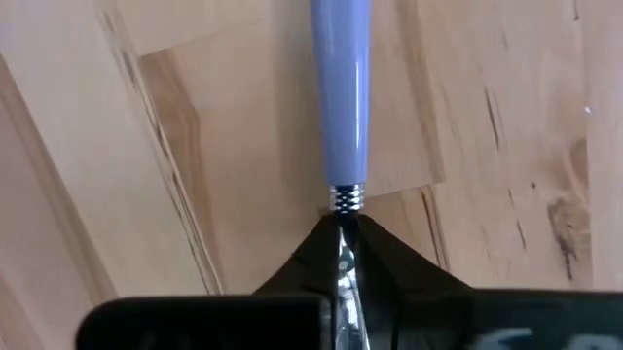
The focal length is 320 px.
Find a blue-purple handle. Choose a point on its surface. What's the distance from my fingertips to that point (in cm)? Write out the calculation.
Where the fingertips would meet: at (348, 229), depth ≈ 10.9 cm
Blue-purple handle: at (341, 16), depth ≈ 8.3 cm
Forward = object depth - fingertip depth = 8.3 - 10.9 = -2.6 cm
Right of the fingertips ≈ -0.4 cm
Down from the fingertips ≈ -6.1 cm
Distance = √(forward² + right² + down²) = √((-2.6)² + (-0.4)² + (-6.1)²) = 6.6 cm
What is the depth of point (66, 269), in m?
0.121
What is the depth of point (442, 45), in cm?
9.0
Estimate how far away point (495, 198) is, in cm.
10.1
